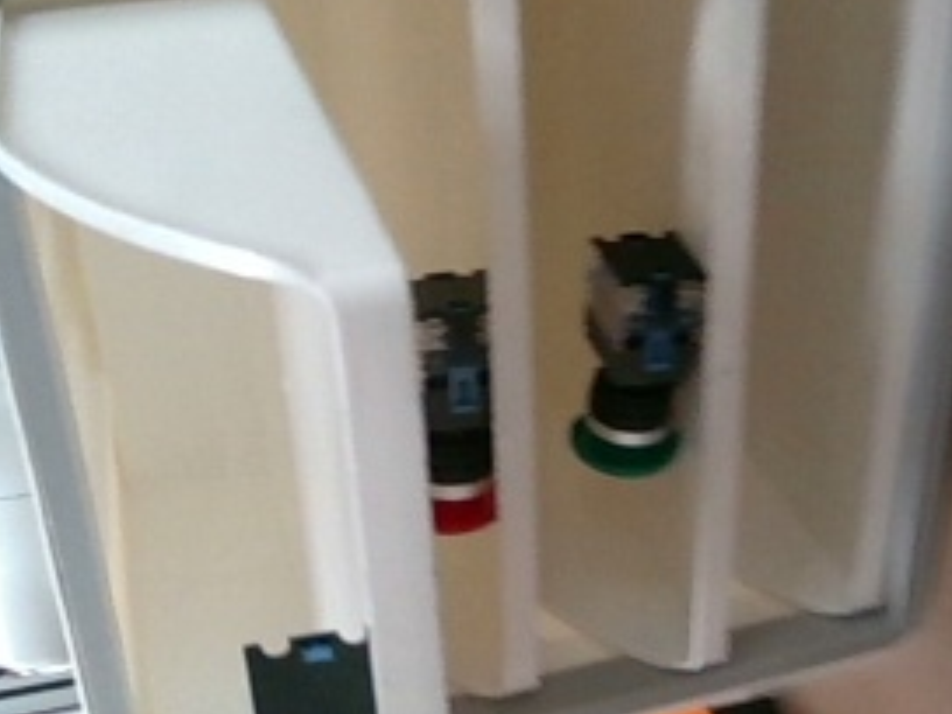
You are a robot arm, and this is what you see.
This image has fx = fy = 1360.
**What would the green button at pixel x=635, y=365 measure tip to tip?**
8.2 cm.

**In this image, is the green button at pixel x=635, y=365 narrower than 4.5 cm?**
Yes.

**Please identify which of the green button at pixel x=635, y=365 and the drawer at pixel x=376, y=397 is nearest the camera.**
The drawer.

**What distance is there between the drawer at pixel x=376, y=397 and the green button at pixel x=635, y=365?**
23.6 cm.

